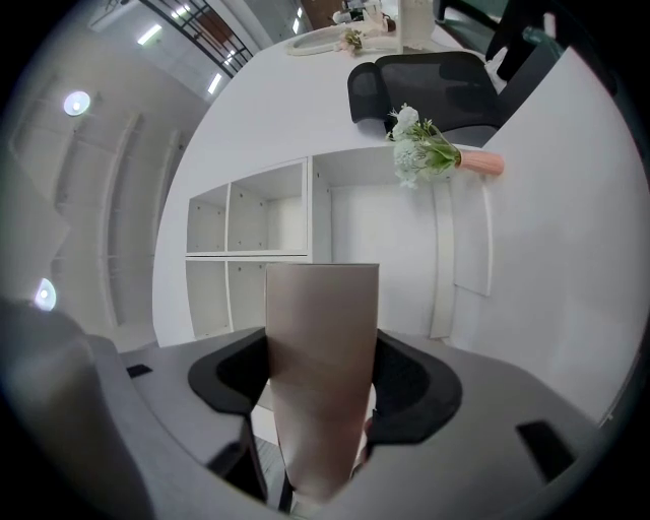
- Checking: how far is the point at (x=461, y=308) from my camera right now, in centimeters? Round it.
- 44 centimeters
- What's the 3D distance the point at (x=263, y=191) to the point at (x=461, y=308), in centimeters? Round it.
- 92 centimeters
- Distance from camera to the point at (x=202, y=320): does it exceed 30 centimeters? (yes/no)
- Yes
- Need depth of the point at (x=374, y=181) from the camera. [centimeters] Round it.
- 56 centimeters
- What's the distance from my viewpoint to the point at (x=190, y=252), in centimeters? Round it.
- 59 centimeters
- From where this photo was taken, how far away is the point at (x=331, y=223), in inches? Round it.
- 25 inches
